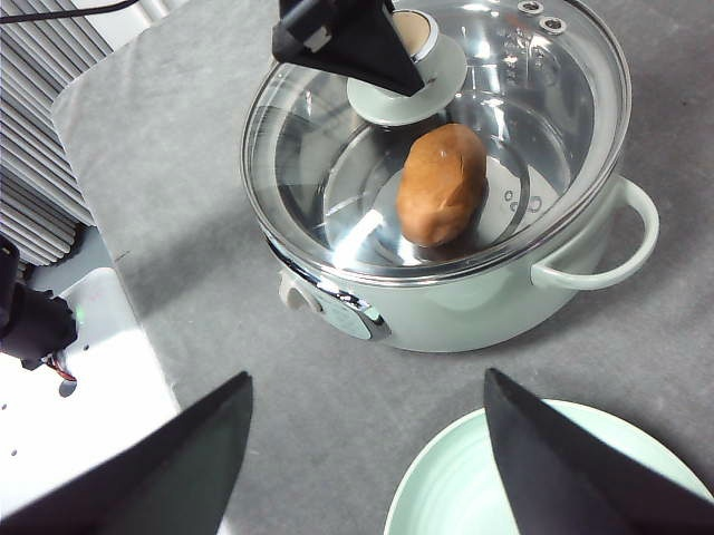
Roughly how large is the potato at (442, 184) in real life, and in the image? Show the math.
Physical size ≈ 8.9 cm
Opposite edges: (427, 246), (457, 123)
Size in pixels = √((457 - 427)² + (246 - 123)²) = 127 px
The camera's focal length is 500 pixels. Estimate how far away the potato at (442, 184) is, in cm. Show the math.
Depth = focal length · physical size / size in pixels = 500 · 8.9 / 127 = 35.0 cm
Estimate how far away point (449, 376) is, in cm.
37.8
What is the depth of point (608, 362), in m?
0.352
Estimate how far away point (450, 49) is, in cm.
28.3
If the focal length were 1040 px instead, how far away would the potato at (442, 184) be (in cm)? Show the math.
Depth = focal length · physical size / size in pixels = 1040 · 8.9 / 127 = 72.9 cm
